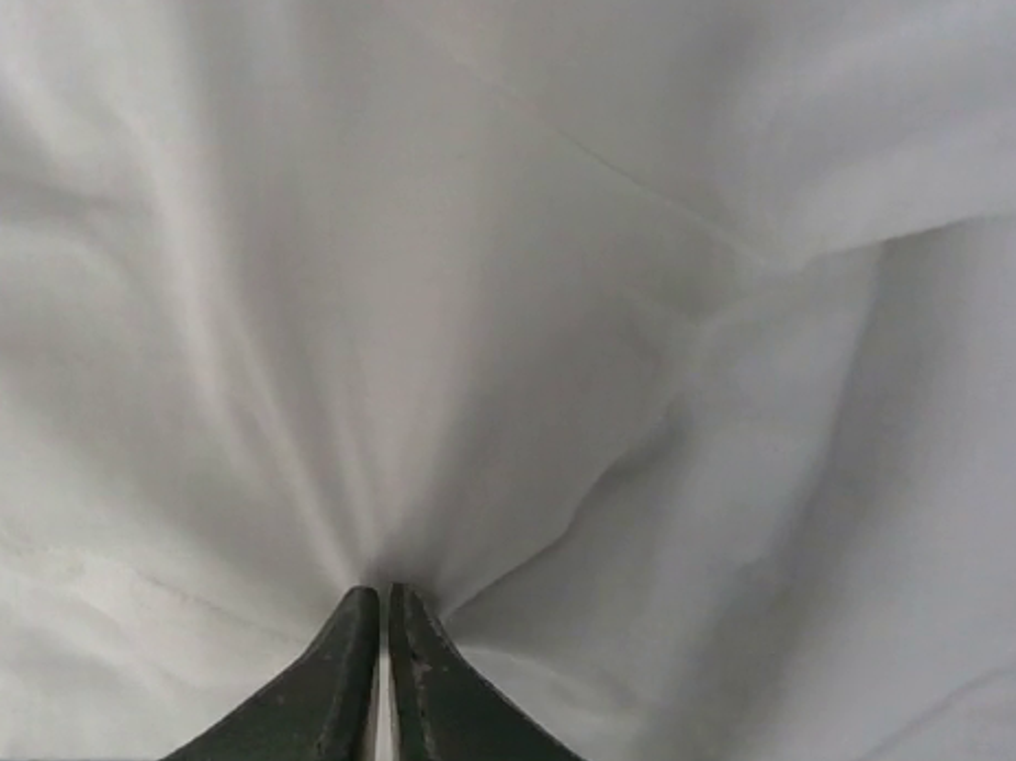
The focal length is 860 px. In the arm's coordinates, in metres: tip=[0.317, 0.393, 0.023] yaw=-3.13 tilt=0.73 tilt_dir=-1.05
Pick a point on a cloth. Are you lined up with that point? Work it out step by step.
Cloth: pixel (637, 303)
Going straight down, the gripper lands at: (384, 601)
Gap right in the picture: about 0.039 m
Gap up in the picture: about 0.052 m
Picture right, in the arm's axes = (cos(yaw), sin(yaw)) = (cos(-3.13), sin(-3.13)) = (-1.000, -0.012)
Picture up, in the arm's axes = (-sin(yaw), cos(yaw)) = (0.012, -1.000)
Move = gap right * picture right + gap up * picture up = 0.039 * (-1.000, -0.012) + 0.052 * (0.012, -1.000) = (-0.038, -0.052) m
Goal = tip + move = (0.317, 0.393) + (-0.038, -0.052) = (0.279, 0.341) m
Distance to move = sqrt((-0.038)^2 + (-0.052)^2) = 0.064 m
Lined up (within 0.02 m)? 0.064 >= 0.02, so no
